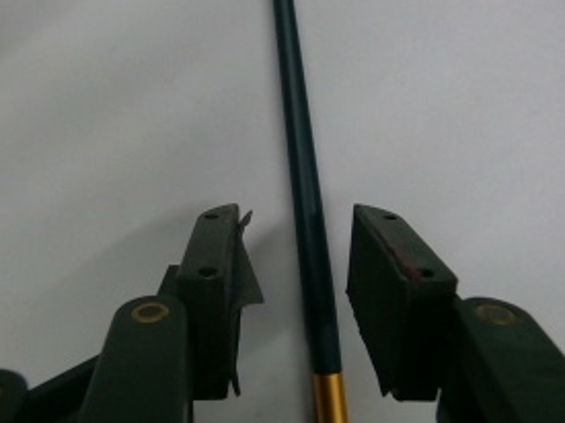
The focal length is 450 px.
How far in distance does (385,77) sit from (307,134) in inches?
1.08

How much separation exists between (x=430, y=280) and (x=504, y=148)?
0.07m

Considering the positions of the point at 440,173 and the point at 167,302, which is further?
the point at 440,173

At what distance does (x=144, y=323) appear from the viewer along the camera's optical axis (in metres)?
0.06

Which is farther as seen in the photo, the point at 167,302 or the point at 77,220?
the point at 77,220

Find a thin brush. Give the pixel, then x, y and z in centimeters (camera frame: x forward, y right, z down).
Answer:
(300, 128), at (11.8, 0.5, -2.2)

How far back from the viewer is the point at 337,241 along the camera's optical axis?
12.0cm

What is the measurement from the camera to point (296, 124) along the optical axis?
118 millimetres

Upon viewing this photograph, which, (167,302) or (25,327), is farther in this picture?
(25,327)

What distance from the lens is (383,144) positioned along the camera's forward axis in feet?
0.40

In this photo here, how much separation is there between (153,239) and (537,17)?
0.12m

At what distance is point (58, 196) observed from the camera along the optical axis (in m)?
0.11

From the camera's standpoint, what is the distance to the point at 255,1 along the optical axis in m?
0.12

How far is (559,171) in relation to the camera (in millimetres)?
127

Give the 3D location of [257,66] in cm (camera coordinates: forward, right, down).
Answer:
(12.0, -0.7, -3.9)

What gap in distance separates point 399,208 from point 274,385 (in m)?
0.06

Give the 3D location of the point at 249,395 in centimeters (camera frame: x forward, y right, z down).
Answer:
(11.5, -0.9, 4.8)

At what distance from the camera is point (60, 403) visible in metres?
0.06
